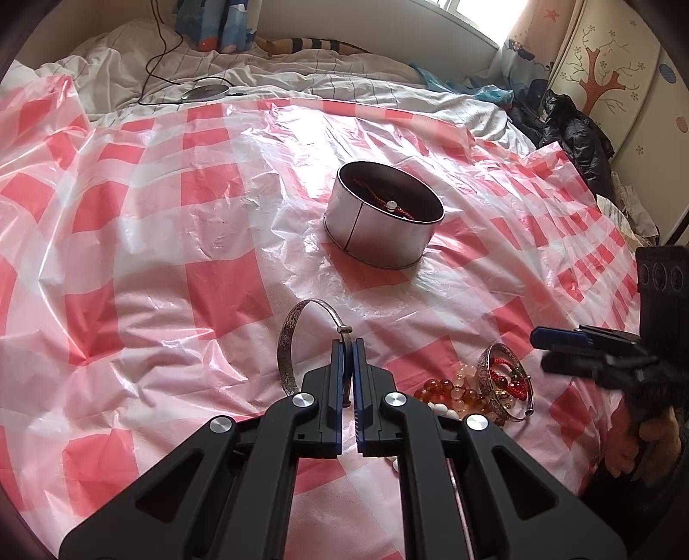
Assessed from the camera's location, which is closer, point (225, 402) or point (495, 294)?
point (225, 402)

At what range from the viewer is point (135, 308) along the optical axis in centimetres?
13.6

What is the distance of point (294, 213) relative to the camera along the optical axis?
8.63 inches

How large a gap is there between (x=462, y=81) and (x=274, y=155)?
132.3 cm

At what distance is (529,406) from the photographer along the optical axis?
0.525 feet

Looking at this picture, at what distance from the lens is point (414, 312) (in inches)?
7.51

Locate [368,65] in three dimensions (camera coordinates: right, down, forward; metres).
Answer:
(0.090, -0.743, 0.692)

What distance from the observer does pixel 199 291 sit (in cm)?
16.2

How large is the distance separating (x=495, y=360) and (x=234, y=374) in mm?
191

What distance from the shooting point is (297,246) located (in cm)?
20.0

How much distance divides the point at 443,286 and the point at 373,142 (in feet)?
0.858

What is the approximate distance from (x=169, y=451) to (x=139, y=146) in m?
0.341

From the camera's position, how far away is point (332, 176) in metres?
0.281

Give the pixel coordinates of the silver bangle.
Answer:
(286, 345)

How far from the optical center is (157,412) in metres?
0.108

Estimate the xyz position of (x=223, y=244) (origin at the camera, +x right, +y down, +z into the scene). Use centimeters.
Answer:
(-8.7, -2.6, 18.0)

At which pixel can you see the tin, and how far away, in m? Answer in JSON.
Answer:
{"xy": [383, 226], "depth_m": 0.191}

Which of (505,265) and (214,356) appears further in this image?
(505,265)
